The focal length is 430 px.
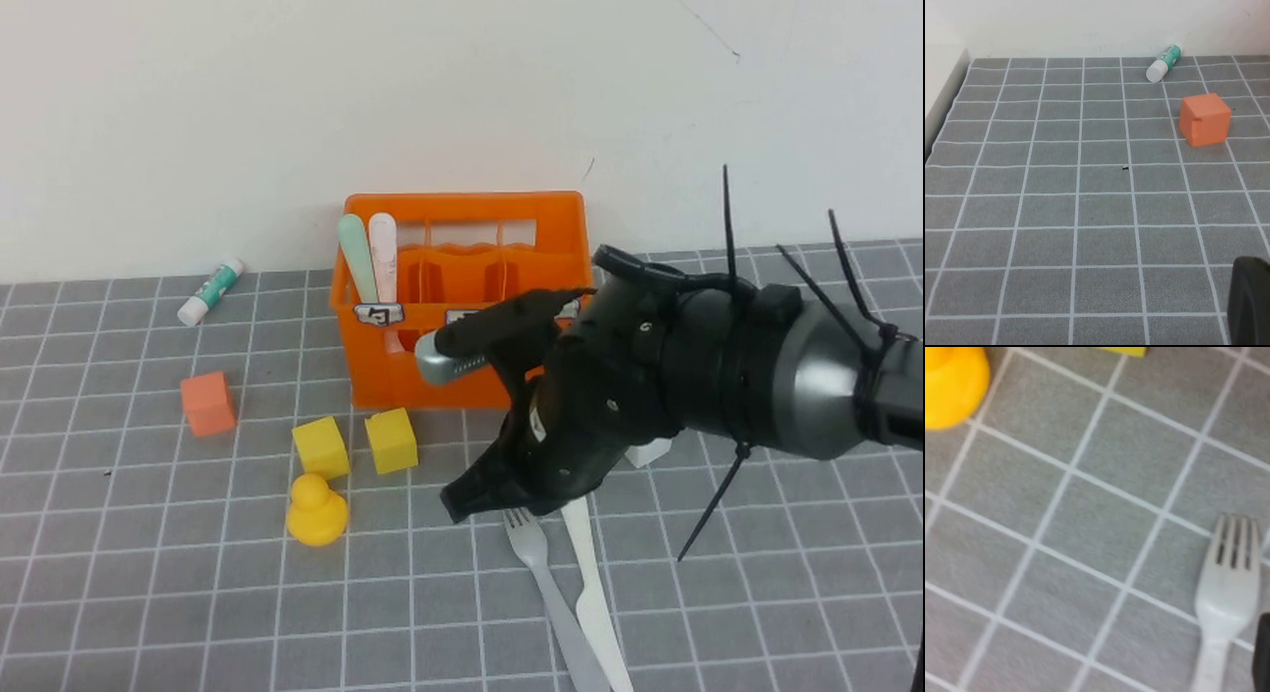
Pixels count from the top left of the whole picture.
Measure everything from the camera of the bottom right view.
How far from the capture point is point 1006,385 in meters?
0.204

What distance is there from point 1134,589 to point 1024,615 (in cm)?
5.3

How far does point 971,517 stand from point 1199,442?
111 millimetres

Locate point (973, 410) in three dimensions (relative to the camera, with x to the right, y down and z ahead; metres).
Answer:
(-0.056, -0.049, 0.201)

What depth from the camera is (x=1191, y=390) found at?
0.656 ft

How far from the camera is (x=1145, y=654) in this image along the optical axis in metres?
0.205

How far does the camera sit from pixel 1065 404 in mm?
203

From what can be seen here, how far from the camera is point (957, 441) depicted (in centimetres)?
20.6

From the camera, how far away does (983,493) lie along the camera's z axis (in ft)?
0.677

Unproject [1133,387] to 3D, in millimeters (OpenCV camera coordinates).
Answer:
(16, -60, 201)

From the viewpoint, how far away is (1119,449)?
202mm

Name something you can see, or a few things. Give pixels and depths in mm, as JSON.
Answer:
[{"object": "fork", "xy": [1231, 577], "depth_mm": 202}]

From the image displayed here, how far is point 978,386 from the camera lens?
19.7 cm

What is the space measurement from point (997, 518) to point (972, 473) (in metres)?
0.024

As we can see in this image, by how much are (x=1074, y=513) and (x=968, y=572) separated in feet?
0.185
